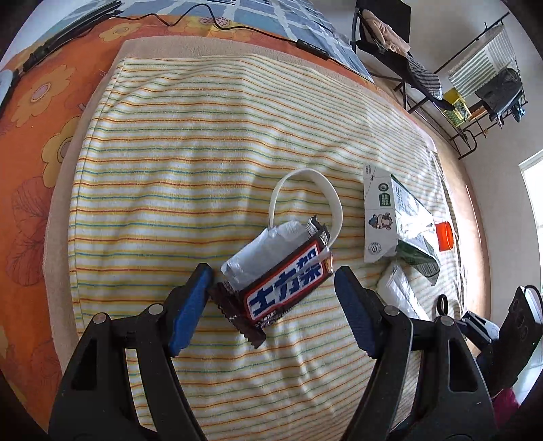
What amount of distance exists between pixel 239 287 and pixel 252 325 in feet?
0.074

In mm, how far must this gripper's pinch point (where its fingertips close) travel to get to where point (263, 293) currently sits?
28

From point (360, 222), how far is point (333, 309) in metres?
0.081

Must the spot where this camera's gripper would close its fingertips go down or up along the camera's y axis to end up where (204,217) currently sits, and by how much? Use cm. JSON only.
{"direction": "up", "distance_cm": 3.2}

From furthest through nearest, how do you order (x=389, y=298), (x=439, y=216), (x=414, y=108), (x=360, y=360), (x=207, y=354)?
(x=414, y=108), (x=439, y=216), (x=389, y=298), (x=360, y=360), (x=207, y=354)

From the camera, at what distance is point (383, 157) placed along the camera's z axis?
0.754 feet

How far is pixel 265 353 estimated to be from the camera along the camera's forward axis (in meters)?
0.112

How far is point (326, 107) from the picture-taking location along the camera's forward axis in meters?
0.210

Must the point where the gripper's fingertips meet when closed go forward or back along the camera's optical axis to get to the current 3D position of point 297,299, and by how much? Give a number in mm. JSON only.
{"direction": "back", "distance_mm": 20}

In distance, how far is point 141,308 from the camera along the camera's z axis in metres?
0.092

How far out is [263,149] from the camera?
0.152m

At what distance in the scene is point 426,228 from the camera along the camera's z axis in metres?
0.182

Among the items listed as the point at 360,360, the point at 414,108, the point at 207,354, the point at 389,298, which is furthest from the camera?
the point at 414,108

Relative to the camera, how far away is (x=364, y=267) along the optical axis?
16.5 cm

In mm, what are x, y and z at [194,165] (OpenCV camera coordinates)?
(-52, -32, 130)

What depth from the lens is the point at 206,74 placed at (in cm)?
15.4

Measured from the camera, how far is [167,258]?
0.108 m

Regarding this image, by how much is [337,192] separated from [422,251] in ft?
0.320

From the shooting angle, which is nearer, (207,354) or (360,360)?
(207,354)

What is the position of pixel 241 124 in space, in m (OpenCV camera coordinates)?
(-0.024, -0.069, 0.150)

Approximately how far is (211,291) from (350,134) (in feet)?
0.684

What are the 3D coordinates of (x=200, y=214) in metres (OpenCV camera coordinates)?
(-0.044, 0.000, 0.123)

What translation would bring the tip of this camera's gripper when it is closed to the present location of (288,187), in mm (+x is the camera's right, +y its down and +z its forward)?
(12, -55, 23)

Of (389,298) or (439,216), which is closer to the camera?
(389,298)

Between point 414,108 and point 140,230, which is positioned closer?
point 140,230

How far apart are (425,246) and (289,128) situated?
0.173 meters

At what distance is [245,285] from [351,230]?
0.352 feet
